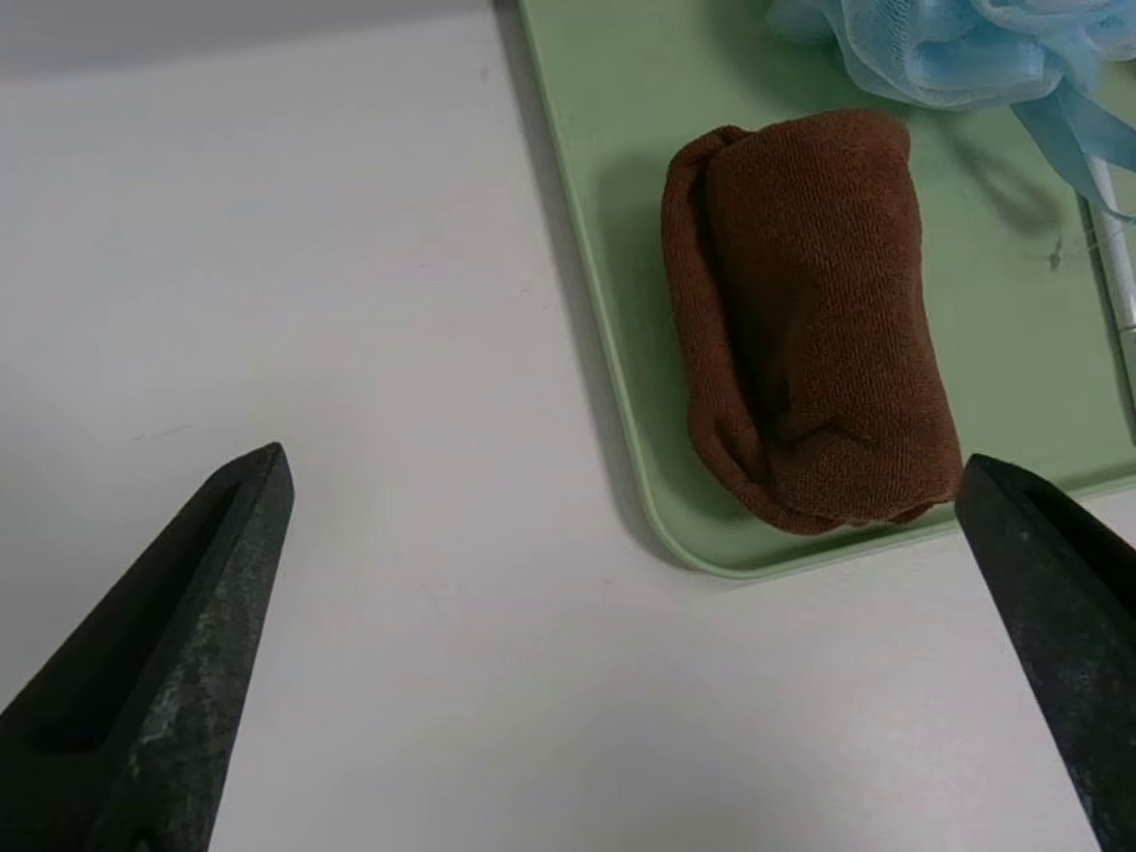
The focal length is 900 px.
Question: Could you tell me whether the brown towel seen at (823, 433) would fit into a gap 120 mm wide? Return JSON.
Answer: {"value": true}

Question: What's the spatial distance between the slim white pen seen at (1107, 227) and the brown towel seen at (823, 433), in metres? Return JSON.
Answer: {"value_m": 0.183}

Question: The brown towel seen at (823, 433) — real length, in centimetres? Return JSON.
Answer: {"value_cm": 12.2}

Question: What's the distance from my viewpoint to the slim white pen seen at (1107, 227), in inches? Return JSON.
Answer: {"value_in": 13.8}

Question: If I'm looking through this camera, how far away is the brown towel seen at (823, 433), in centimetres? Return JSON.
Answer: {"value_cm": 26.9}

